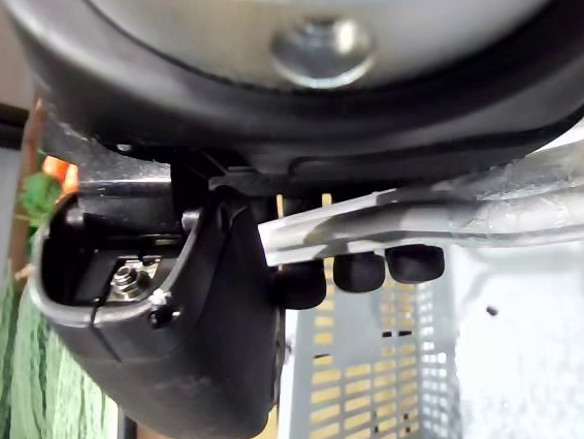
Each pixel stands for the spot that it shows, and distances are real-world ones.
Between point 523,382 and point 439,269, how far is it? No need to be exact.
24 centimetres

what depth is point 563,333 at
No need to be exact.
24 centimetres

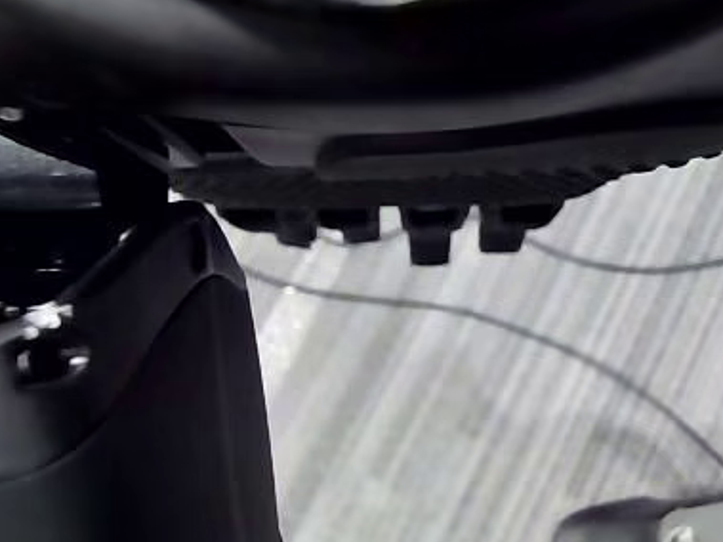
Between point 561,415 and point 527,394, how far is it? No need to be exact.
4 centimetres

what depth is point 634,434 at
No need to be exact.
57 centimetres

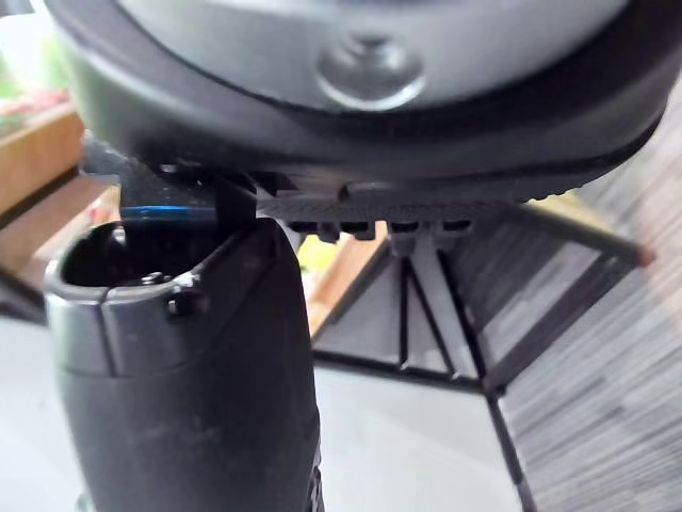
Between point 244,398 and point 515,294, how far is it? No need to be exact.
109 centimetres

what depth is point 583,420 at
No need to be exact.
79 centimetres

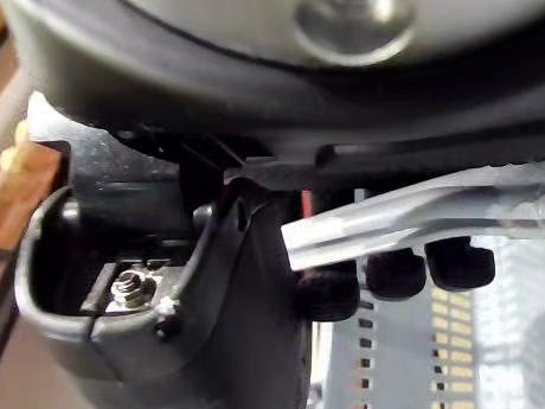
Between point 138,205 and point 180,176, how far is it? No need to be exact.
1 centimetre

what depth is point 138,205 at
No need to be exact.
7 centimetres

